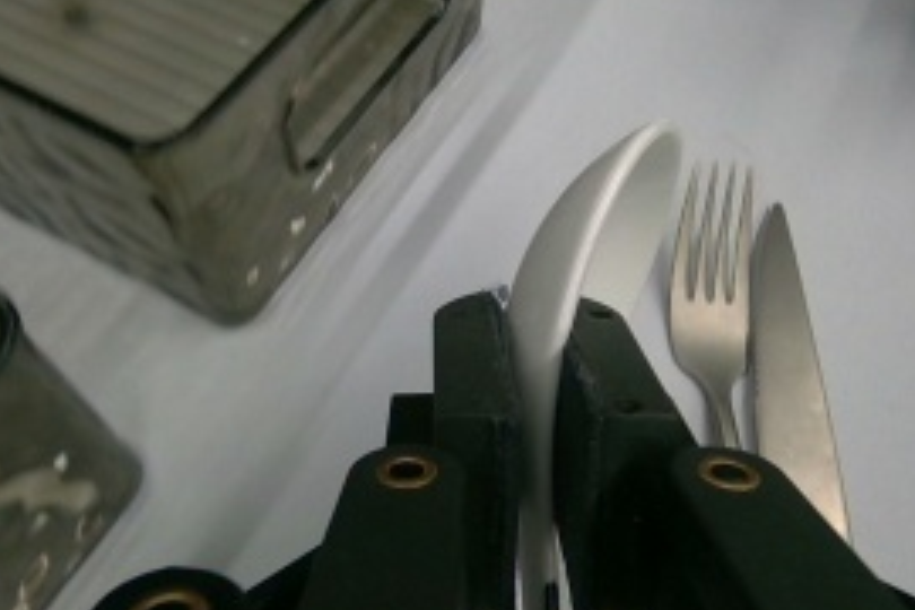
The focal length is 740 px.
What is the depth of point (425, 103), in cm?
25.3
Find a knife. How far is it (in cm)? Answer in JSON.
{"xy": [787, 394], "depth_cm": 20.3}
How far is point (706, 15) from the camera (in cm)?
28.1
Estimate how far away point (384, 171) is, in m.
0.238
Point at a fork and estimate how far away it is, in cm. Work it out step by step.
Position in the image: (703, 296)
Edges: (669, 304), (747, 307)
Apparent span = sqrt((747 - 669)^2 + (307 - 304)^2) = 78 px
Real span: about 2.3 cm
Depth = focal length * real span / apparent span = 740 * 2.3 / 78 = 21.8 cm
